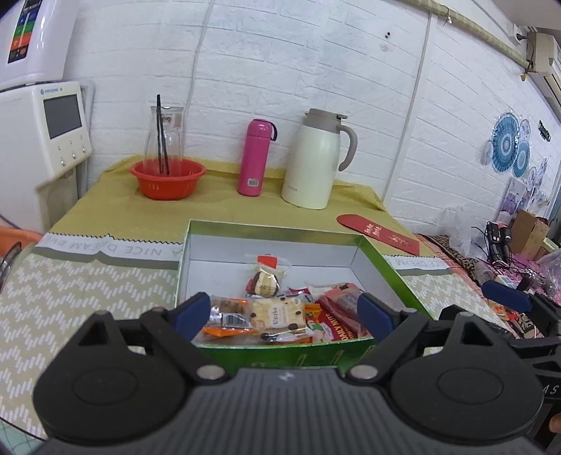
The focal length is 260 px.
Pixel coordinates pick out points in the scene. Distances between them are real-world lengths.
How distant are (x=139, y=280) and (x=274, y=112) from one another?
21.71 inches

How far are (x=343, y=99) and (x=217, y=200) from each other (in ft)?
1.511

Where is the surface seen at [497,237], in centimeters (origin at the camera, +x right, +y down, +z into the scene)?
(96.8, 2.1, 93.0)

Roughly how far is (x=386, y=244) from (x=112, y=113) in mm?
795

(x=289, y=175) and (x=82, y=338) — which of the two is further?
(x=289, y=175)

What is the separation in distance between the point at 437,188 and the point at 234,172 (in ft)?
2.546

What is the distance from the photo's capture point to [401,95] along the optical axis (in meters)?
0.705

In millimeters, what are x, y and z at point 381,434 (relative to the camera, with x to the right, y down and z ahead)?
(18, 39, 37)

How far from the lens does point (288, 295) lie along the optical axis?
12.46 inches

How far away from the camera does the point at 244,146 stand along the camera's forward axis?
687 millimetres

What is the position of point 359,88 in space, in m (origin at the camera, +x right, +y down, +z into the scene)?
(0.208, -0.429, 0.671)

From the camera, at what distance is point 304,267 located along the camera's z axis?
1.394 ft

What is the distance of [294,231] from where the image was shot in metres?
0.392

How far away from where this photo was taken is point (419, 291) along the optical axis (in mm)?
437

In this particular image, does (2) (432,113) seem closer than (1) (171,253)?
No

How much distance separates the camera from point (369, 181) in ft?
2.741

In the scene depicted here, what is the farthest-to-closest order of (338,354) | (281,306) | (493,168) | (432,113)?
(493,168) → (432,113) → (281,306) → (338,354)

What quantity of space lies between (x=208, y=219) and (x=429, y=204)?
2.811 ft

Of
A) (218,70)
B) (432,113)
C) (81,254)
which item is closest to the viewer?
(81,254)

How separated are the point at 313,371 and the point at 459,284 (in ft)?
1.889

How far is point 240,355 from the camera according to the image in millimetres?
190

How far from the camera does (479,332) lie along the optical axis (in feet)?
0.224

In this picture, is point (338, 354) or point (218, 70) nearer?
point (338, 354)
